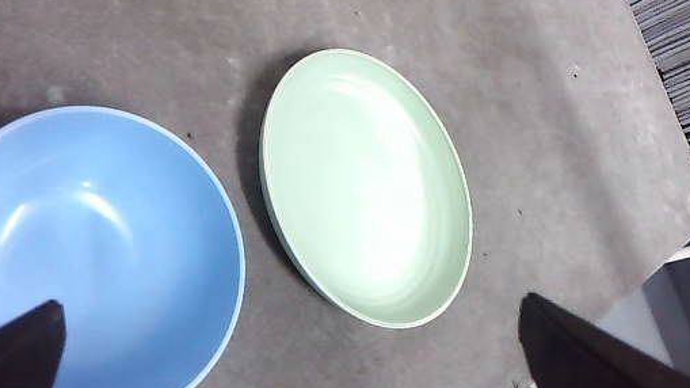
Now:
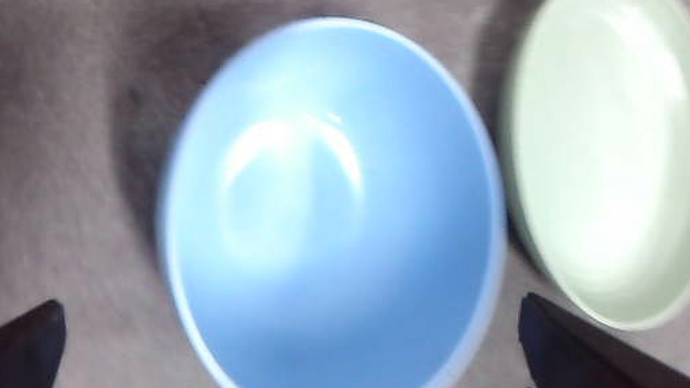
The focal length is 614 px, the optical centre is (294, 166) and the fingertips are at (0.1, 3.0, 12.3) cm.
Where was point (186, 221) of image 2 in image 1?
out of view
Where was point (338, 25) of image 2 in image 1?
[77, 110]
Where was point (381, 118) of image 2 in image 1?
[137, 183]
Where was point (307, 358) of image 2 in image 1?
[92, 382]
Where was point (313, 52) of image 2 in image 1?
[59, 135]
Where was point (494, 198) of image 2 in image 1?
[238, 233]
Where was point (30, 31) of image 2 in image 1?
out of view
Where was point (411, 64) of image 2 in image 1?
[149, 137]
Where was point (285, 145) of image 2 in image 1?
[53, 216]
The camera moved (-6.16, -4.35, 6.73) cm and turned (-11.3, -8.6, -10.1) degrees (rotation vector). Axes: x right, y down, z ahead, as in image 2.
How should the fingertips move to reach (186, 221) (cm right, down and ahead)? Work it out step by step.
In image 1: out of view, so can't triangulate
Estimated depth ≈ 21.1 cm
Right of the camera = (x − centre x) × depth ÷ focal length = (186 − 294) × 21.1 ÷ 614 = -3.7 cm
Down from the camera = (y − centre y) × depth ÷ focal length = (221 − 166) × 21.1 ÷ 614 = 1.9 cm
Offset = (right, down, depth) − fingertips = (-3.7, 1.9, 21.1) − (0.1, 3.0, 12.3) = (-3.8, -1.1, 8.8) cm
Is that point where the fingertips would close? no
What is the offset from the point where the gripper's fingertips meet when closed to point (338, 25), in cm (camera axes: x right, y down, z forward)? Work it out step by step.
In image 1: (77, 110)
Lens distortion: small
Corrected for the turn = (77, 110) rotated by (11.3, 8.6, 10.1) degrees = (193, -41)
Shift in x = 193 − 338 = -145 px
Pixels from centre = 193 − 294 = -101 px
Depth = (focal length × move right − pixels from centre × move ahead) ÷ shift = (614 × (-6.16) − (-101) × 6.73) ÷ (-145) = (-3782.24 − (-679.73)) ÷ (-145) = -3102.51 ÷ (-145) = 21.4 cm
Right of the camera = (x − centre x) × depth ÷ focal length = (338 − 294) × 21.4 ÷ 614 = 1.5 cm
Down from the camera = (y − centre y) × depth ÷ focal length = (25 − 166) × 21.4 ÷ 614 = -4.9 cm
Offset = (right, down, depth) − fingertips = (1.5, -4.9, 21.4) − (0.1, 3.0, 12.3) = (1.4, -7.9, 9.1) cm
Is that point where the fingertips would close? no
